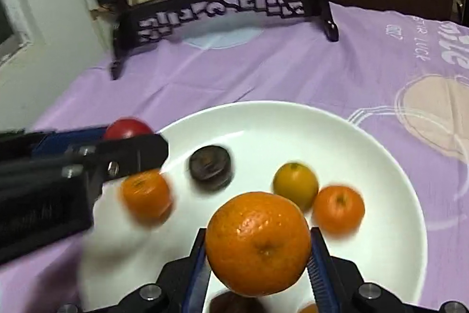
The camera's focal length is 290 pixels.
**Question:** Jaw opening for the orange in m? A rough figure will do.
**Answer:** 0.04 meters

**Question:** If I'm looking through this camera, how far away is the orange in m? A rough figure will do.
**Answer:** 0.10 meters

